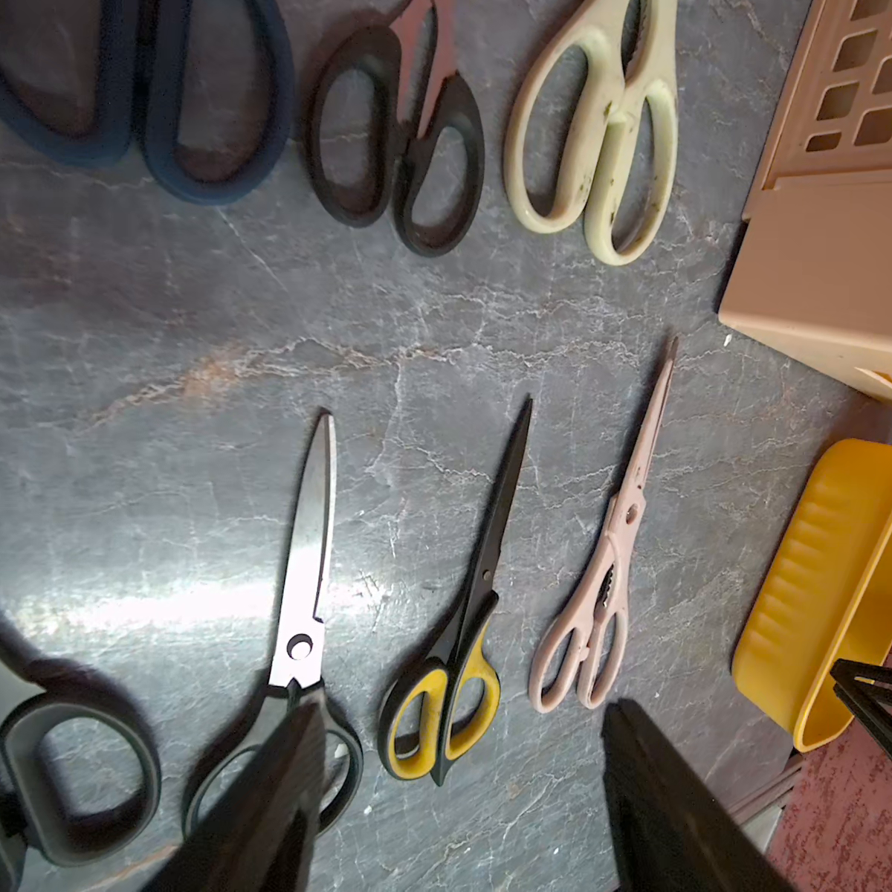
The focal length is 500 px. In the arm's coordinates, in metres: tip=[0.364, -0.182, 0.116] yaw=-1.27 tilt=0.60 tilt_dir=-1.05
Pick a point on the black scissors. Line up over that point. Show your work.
Black scissors: pixel (377, 50)
Spot straight below the gripper: (303, 512)
Gap right in the picture ≈ 0.033 m
Gap up in the picture ≈ 0.130 m
Picture right, in the arm's axes = (cos(yaw), sin(yaw)) = (cos(-1.27), sin(-1.27)) = (0.296, -0.955)
Picture up, in the arm's axes = (-sin(yaw), cos(yaw)) = (0.955, 0.296)
Move = gap right · picture right + gap up · picture up = 0.033 · (0.296, -0.955) + 0.130 · (0.955, 0.296) = (0.134, 0.007) m
Goal = tip + move = (0.364, -0.182) + (0.134, 0.007) = (0.498, -0.175) m
Length of the move = √(0.134² + 0.007²) = 0.134 m
Lined up already (within 0.02 m)? 0.134 ≥ 0.02, so no
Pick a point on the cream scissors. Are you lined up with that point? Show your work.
Cream scissors: pixel (595, 165)
Spot straight below the gripper: (303, 512)
Gap right in the picture ≈ 0.125 m
Gap up in the picture ≈ 0.109 m
Picture right, in the arm's axes = (cos(yaw), sin(yaw)) = (cos(-1.27), sin(-1.27)) = (0.296, -0.955)
Picture up, in the arm's axes = (-sin(yaw), cos(yaw)) = (0.955, 0.296)
Move = gap right · picture right + gap up · picture up = 0.125 · (0.296, -0.955) + 0.109 · (0.955, 0.296) = (0.141, -0.087) m
Goal = tip + move = (0.364, -0.182) + (0.141, -0.087) = (0.505, -0.269) m
Length of the move = √(0.141² + (-0.087)²) = 0.166 m
Lined up (within 0.02 m)? 0.166 ≥ 0.02, so no
